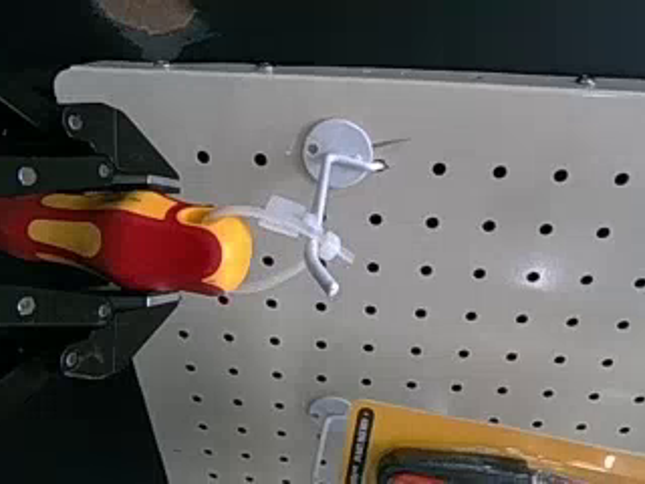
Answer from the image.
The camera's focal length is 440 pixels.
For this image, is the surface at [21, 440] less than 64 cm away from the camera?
Yes.

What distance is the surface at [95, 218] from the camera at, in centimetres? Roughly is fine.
About 13 cm.

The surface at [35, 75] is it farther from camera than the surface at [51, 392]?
No.

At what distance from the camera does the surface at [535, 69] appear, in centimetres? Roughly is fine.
About 20 cm.

